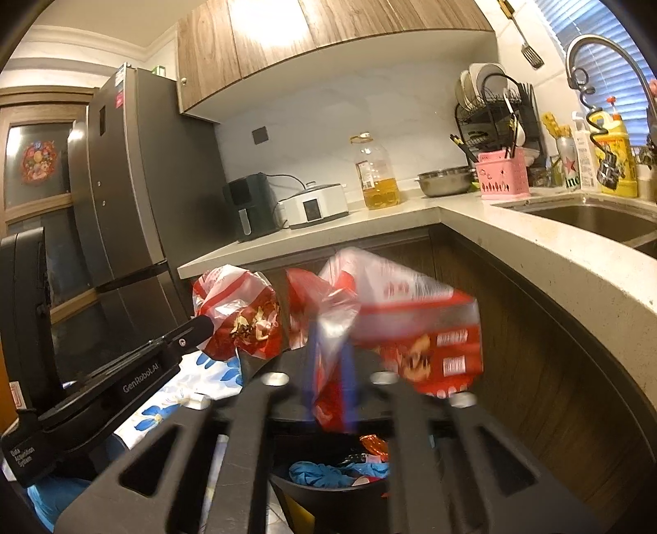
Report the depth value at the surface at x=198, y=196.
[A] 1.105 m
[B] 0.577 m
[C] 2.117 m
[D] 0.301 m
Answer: A
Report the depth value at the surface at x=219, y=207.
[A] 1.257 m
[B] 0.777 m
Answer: A
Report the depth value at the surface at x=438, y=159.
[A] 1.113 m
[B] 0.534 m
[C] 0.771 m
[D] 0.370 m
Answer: A
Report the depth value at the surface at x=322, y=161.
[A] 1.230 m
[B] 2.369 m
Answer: A
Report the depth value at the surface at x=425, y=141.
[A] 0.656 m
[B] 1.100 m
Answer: B
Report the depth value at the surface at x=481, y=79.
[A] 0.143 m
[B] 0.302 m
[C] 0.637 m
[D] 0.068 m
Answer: C
